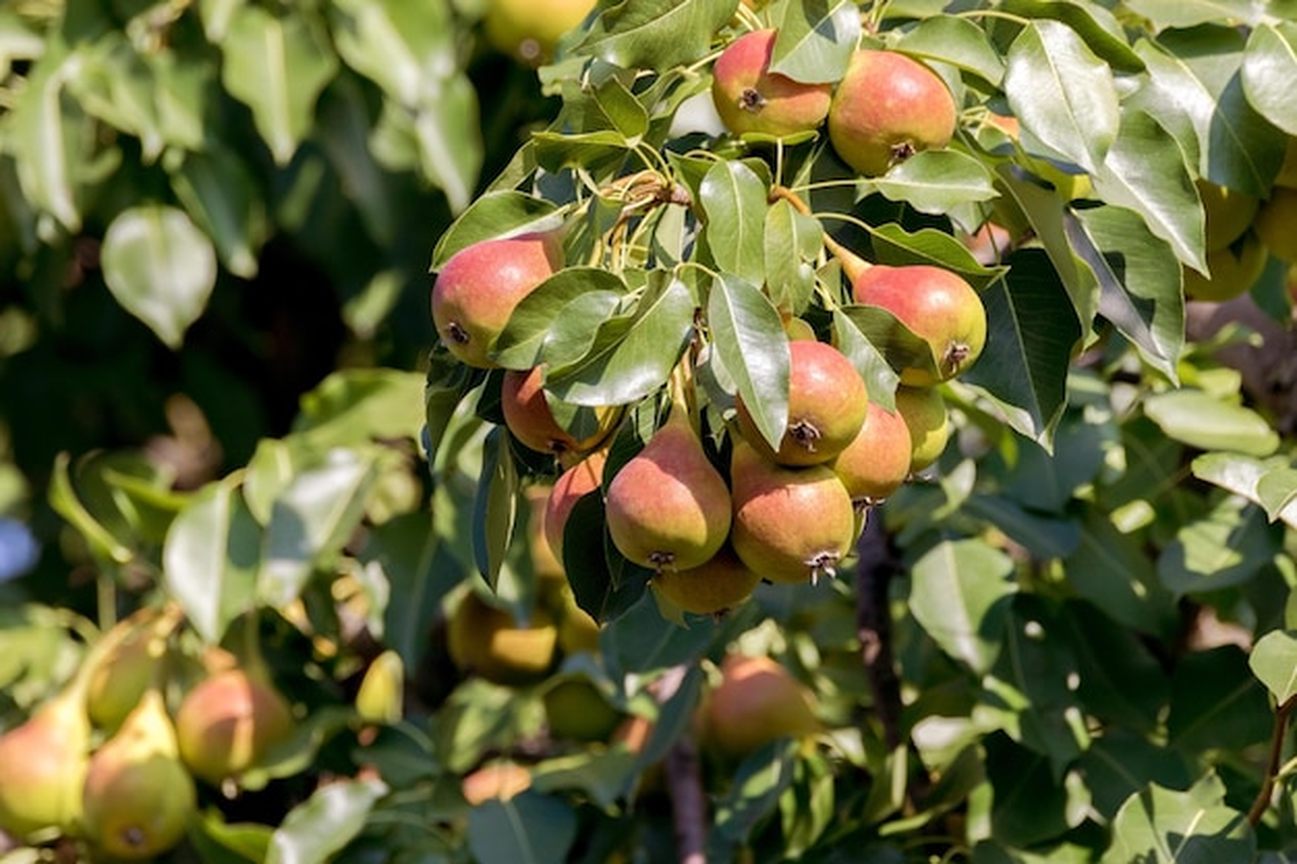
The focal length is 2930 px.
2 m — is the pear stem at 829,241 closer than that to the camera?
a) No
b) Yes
b) Yes
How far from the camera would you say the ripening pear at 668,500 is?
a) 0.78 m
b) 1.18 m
b) 1.18 m
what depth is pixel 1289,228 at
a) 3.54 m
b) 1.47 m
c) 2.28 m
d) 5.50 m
b) 1.47 m
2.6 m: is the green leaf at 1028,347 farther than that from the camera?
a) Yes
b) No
b) No
